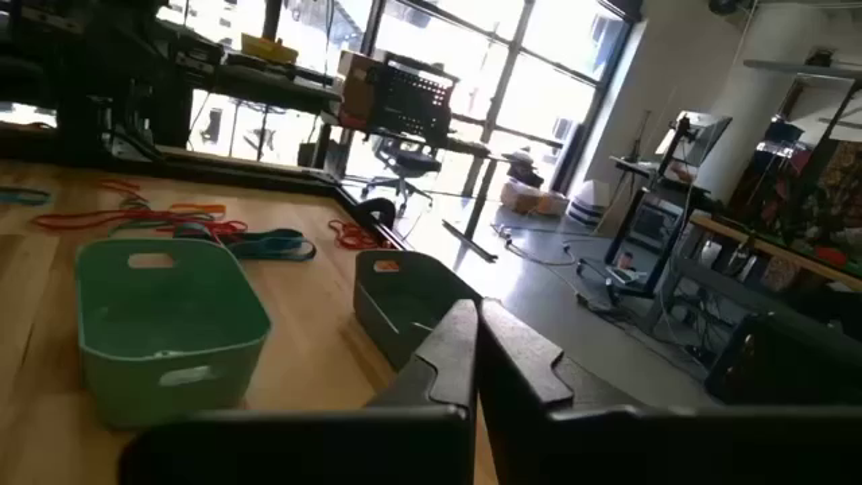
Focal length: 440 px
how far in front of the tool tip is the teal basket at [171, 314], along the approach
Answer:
221 mm
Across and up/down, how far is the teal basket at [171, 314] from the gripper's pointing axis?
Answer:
left 233 mm; down 126 mm
